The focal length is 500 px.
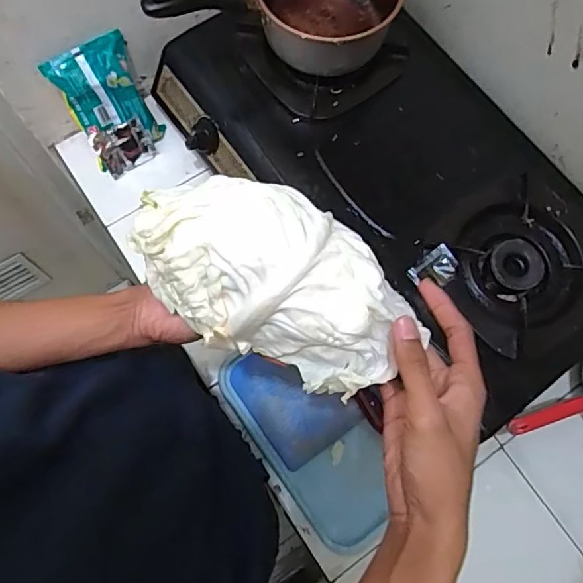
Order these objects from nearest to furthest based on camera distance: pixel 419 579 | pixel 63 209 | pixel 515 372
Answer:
pixel 419 579 → pixel 515 372 → pixel 63 209

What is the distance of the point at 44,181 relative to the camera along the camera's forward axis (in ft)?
3.142

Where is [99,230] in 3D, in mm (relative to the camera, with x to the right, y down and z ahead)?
(-423, -135, 1108)

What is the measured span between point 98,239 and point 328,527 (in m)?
0.793

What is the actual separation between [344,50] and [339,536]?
632 millimetres

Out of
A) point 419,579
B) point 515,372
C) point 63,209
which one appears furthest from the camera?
point 63,209

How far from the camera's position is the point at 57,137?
0.812m

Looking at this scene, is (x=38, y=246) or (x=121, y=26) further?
(x=38, y=246)

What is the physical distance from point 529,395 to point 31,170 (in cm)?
90.1

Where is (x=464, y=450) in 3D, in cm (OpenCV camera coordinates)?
(11.1, 10.2, 32.3)

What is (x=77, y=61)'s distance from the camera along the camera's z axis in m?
0.695

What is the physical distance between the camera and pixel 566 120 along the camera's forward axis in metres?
0.697

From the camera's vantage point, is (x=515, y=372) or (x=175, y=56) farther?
(x=175, y=56)

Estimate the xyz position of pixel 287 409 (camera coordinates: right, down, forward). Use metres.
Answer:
(-0.006, 0.161, 0.689)

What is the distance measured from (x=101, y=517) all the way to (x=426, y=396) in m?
0.211

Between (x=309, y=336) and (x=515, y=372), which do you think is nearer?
(x=309, y=336)

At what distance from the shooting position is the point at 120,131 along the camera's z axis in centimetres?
76.6

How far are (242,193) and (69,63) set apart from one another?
19.72 inches

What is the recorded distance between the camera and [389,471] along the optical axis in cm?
36.0

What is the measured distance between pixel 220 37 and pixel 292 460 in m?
0.613

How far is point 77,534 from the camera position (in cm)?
27.8

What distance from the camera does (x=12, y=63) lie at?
654 mm

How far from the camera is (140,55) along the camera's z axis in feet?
2.545
